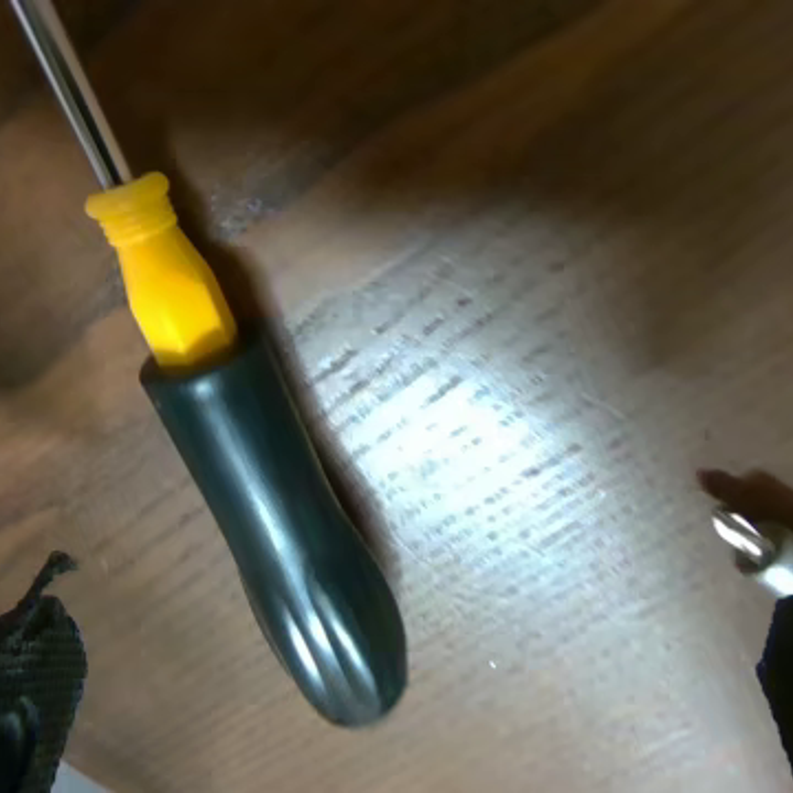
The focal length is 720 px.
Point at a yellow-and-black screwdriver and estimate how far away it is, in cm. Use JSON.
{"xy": [214, 384], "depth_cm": 9.4}
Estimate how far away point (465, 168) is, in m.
0.100
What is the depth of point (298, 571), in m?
0.110
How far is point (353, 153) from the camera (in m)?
0.098
